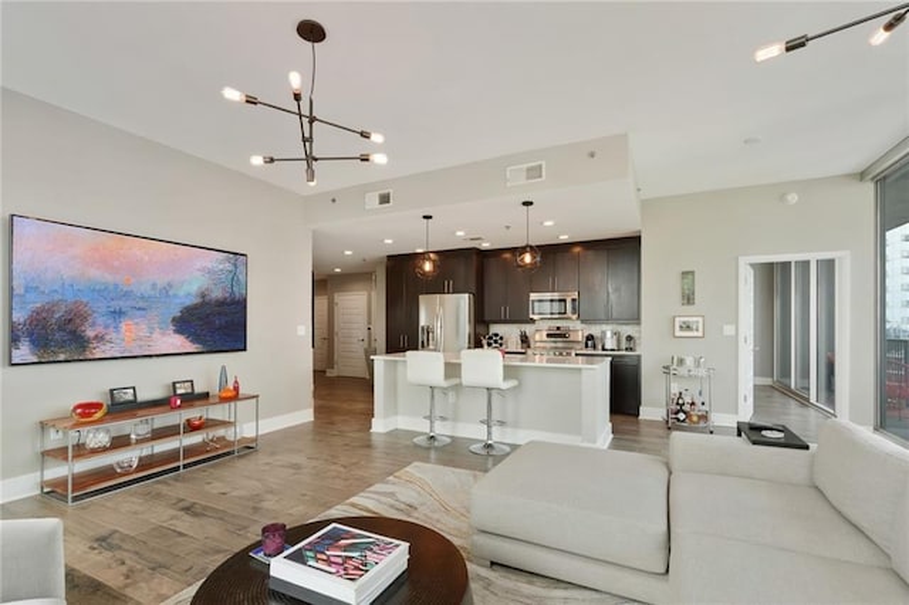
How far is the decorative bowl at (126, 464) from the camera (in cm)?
362.9
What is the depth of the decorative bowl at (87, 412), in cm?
342.1
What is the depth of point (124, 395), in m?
3.832
